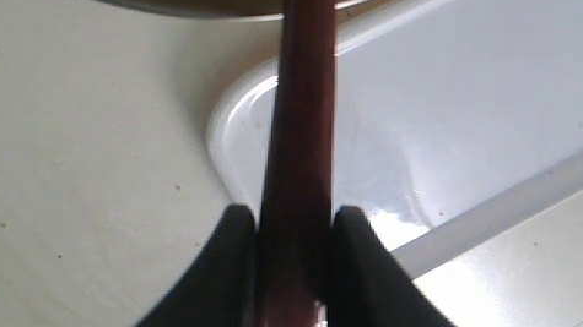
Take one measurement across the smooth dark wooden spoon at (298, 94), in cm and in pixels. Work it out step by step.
True size ≈ 1.0 cm
Opposite edges: (277, 93), (334, 96)
Apparent size = √((334 - 277)² + (96 - 93)²) = 57 px
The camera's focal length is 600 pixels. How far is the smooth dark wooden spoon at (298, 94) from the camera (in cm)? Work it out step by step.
Depth = focal length · true size / apparent size = 600 · 1.0 / 57 = 10.5 cm
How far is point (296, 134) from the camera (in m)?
0.107
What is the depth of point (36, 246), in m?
0.226
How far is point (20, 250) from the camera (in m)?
0.224
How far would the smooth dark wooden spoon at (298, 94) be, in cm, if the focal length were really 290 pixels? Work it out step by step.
Depth = focal length · true size / apparent size = 290 · 1.0 / 57 = 5.1 cm
